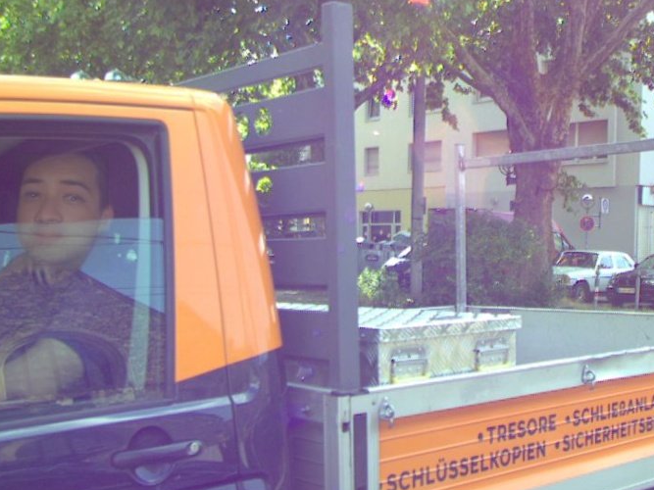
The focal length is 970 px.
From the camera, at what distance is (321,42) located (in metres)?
2.23

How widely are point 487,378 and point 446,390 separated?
1.61ft

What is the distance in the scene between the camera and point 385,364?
490 centimetres

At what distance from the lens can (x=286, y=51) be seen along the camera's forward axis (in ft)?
7.63

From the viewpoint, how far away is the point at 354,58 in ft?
7.15

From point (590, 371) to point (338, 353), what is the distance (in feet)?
3.98

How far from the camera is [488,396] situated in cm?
460

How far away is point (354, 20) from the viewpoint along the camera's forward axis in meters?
2.20

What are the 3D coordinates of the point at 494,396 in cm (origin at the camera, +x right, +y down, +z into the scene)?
(79, 69, 459)

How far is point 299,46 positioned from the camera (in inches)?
90.0

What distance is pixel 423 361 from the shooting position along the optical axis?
16.8 feet

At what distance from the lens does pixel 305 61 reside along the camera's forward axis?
2287 millimetres

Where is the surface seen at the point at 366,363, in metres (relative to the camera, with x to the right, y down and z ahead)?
(0.19, 0.57, 4.84)

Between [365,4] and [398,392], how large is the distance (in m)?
2.83

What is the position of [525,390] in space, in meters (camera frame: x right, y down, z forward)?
(0.95, 0.67, 4.65)
